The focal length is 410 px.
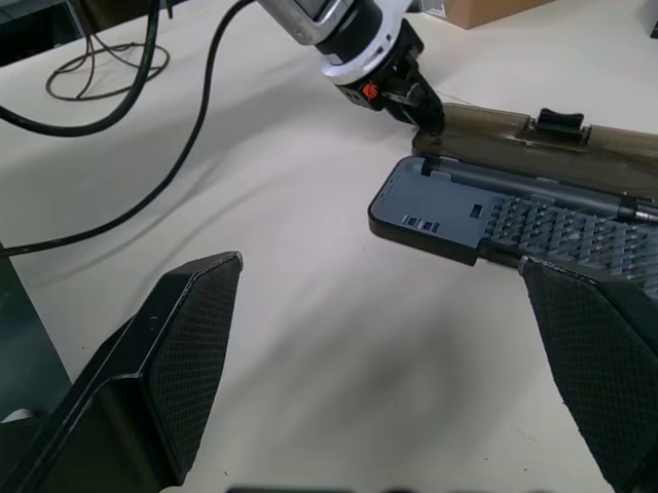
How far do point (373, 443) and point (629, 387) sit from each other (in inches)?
5.85

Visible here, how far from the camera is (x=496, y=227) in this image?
10.61 inches

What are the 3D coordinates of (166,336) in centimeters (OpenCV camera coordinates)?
(-2.5, 1.4, 6.3)

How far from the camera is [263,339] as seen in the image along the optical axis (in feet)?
0.778

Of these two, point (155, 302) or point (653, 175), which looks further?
point (653, 175)

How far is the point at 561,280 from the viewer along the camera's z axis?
8.4 cm

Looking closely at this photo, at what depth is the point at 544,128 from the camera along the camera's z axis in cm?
33.2

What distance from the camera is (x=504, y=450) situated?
0.602 ft

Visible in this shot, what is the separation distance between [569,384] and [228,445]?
16.7 cm

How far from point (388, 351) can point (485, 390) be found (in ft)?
0.173

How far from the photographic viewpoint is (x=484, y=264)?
261 mm

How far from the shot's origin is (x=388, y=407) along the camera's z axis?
203 millimetres

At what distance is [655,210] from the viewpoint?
10.15 inches

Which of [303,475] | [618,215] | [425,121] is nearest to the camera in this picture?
[303,475]

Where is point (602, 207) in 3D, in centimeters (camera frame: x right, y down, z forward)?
(18.6, -2.5, 26.8)

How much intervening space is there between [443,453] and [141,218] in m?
0.274

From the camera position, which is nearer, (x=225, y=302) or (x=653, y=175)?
(x=225, y=302)
